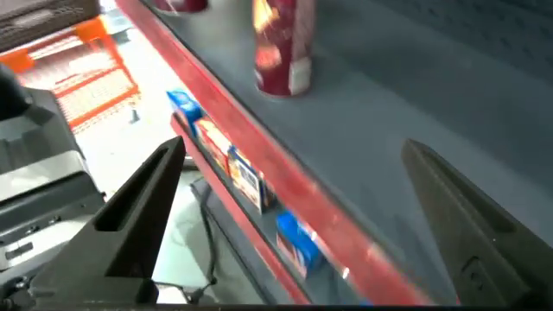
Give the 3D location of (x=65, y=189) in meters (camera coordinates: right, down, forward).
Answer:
(-0.295, 0.049, 0.394)

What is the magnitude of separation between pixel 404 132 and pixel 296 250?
0.324 metres

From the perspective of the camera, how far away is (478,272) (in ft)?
0.251

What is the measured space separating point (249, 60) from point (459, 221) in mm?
321

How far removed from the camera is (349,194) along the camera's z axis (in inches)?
9.63

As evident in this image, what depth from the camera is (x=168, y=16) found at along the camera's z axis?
433 mm

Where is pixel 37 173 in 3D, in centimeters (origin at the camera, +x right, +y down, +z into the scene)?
(-33.4, 2.6, 39.3)

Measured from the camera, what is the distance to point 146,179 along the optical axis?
0.313 ft

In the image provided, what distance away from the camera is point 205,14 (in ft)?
1.418

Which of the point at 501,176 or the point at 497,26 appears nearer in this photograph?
the point at 501,176

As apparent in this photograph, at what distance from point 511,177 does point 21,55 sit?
896 millimetres

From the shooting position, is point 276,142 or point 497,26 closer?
point 276,142

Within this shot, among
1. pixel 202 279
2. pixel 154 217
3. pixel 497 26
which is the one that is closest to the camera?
pixel 154 217

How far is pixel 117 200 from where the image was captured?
0.277 ft

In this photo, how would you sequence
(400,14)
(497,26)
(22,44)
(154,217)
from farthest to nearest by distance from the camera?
(22,44)
(400,14)
(497,26)
(154,217)

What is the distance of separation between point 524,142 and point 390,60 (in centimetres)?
16.5

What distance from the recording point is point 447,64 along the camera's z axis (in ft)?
1.133

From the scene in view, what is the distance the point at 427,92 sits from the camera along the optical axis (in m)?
0.318

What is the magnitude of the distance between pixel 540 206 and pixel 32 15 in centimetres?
90.5

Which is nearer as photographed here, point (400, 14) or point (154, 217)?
point (154, 217)

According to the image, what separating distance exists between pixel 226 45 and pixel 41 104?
36.2 cm

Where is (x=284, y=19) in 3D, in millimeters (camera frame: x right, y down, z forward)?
(8, -118, 245)

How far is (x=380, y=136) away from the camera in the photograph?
283 millimetres
